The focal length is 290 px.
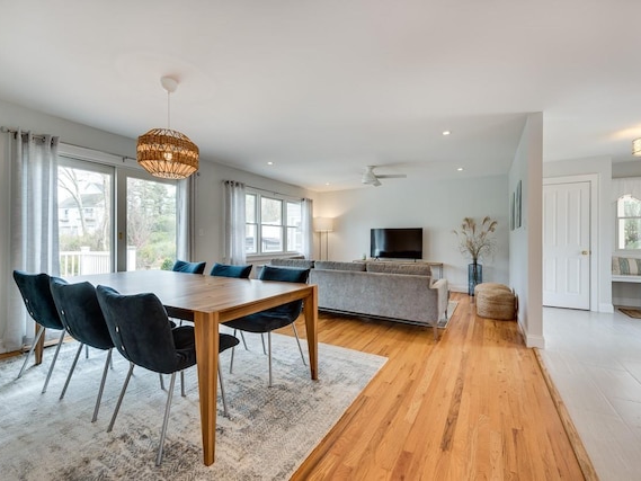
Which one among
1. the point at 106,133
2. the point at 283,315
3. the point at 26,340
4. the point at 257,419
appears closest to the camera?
the point at 257,419

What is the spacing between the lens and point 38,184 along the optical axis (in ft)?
9.79

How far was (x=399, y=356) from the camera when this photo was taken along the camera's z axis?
8.99 feet

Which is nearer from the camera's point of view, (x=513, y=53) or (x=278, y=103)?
(x=513, y=53)

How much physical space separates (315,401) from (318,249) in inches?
242

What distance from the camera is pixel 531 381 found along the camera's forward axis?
224 centimetres

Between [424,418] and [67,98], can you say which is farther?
[67,98]

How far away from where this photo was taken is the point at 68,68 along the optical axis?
7.28 ft

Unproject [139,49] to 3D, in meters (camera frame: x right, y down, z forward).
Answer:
(-1.22, -1.29, 1.97)

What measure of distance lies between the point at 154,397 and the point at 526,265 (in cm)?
360

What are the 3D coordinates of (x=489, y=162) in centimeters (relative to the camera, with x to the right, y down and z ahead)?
(288, -132, 483)

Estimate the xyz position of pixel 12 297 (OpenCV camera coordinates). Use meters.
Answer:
(-2.99, 0.56, 2.85)

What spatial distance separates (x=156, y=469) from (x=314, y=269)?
2740 millimetres

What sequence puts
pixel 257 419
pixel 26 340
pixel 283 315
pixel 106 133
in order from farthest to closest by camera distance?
pixel 106 133 → pixel 26 340 → pixel 283 315 → pixel 257 419

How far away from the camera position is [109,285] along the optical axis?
2.29 meters

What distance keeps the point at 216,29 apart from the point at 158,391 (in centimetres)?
248

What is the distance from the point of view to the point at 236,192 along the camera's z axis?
529cm

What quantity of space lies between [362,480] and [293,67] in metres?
2.58

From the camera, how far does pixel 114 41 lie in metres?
1.90

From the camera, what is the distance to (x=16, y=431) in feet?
5.49

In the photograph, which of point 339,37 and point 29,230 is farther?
point 29,230

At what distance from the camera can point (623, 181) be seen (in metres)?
4.54

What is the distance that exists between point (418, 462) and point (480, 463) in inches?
12.1
